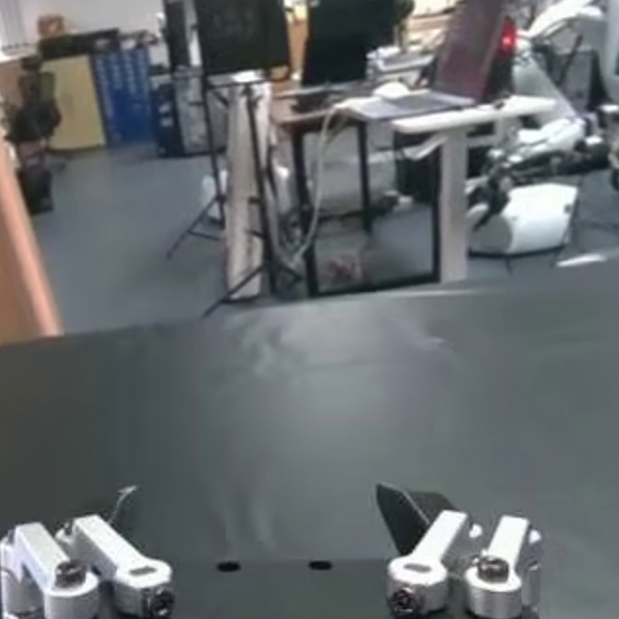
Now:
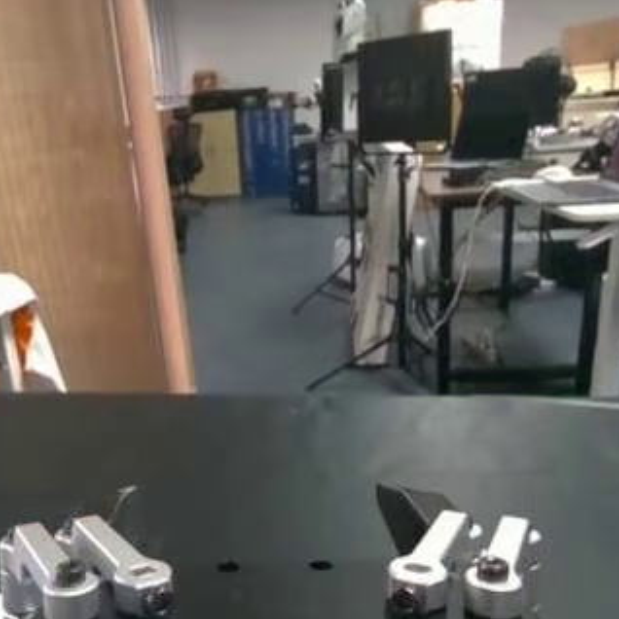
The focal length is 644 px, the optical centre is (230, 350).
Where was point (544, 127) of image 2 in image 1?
[386, 48]
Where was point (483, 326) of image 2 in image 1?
[349, 247]
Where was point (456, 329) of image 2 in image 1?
[322, 253]
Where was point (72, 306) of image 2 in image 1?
out of view
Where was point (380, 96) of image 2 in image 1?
[218, 25]
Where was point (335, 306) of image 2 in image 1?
[207, 245]
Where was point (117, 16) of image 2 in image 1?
out of view
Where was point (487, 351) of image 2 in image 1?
[354, 270]
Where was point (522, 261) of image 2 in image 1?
[380, 182]
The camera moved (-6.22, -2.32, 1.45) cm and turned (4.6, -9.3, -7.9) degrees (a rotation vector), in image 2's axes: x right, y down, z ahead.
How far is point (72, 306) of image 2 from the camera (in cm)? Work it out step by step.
In image 1: out of view, so can't triangulate
Estimated depth ≈ 201.6 cm
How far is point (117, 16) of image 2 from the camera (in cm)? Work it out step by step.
In image 1: out of view, so can't triangulate
Estimated depth ≈ 169.7 cm
